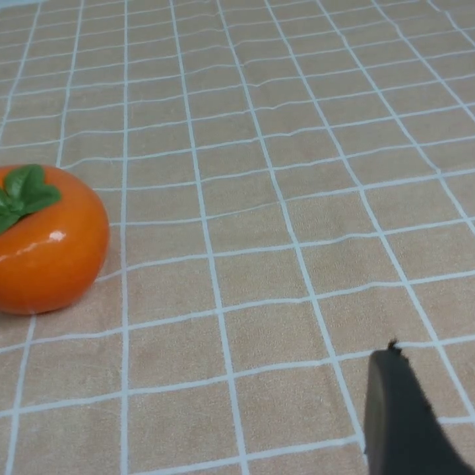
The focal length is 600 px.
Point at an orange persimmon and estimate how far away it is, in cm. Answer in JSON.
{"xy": [19, 236], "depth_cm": 27.6}
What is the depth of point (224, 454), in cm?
24.1
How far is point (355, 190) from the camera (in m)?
0.36
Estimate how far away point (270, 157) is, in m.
0.40
